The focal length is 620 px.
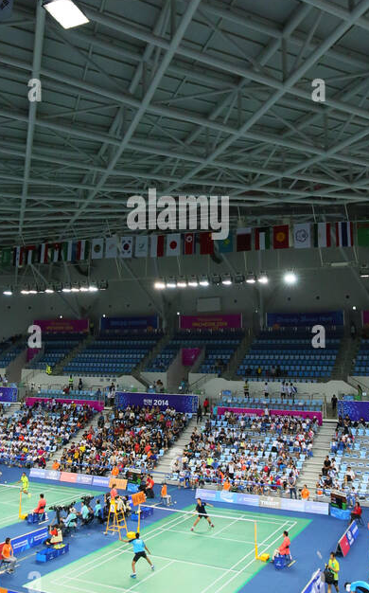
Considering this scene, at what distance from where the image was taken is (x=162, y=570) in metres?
21.4

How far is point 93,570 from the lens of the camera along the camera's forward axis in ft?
70.3

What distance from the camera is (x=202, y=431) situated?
42.0m

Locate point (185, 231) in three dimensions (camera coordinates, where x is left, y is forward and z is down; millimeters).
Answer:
(-87, 37669, -4016)

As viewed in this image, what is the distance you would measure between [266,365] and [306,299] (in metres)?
7.46

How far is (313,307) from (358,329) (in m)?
4.21

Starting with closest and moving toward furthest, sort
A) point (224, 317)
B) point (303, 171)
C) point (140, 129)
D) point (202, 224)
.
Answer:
1. point (140, 129)
2. point (303, 171)
3. point (202, 224)
4. point (224, 317)

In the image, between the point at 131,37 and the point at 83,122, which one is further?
the point at 83,122

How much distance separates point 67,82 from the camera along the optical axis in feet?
56.4

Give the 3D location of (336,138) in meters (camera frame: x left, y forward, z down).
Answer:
(-5.80, 23.56, -6.06)

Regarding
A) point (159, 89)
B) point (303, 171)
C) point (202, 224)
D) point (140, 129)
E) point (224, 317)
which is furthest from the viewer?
point (224, 317)

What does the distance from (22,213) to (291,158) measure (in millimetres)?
13916

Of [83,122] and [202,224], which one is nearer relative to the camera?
[83,122]

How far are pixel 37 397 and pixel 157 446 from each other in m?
15.7

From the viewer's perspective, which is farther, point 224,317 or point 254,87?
point 224,317

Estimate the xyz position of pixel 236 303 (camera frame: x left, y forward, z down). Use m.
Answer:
(-4.51, 54.82, 0.48)

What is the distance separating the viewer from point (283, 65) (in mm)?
16543

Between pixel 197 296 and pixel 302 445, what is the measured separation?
22104 mm

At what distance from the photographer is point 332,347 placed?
4767 cm

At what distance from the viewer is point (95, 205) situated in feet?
111

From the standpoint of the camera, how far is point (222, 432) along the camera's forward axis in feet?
133

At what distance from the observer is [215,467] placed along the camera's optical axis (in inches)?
1433

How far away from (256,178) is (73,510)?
55.5 feet
